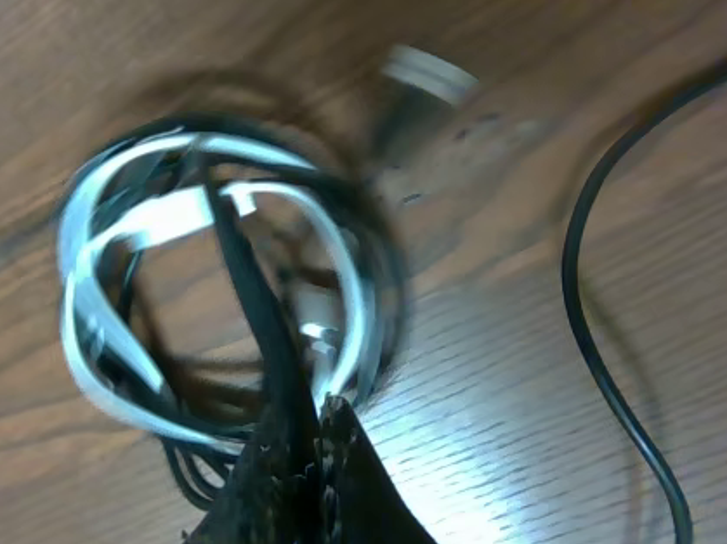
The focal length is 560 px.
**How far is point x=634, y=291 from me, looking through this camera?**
0.204 metres

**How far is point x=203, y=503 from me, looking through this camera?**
0.231 metres

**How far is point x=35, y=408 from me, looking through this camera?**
0.232 metres

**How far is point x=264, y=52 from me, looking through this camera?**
0.203 metres

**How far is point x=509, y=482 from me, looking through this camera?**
0.218 metres

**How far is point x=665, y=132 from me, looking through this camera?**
0.196 metres

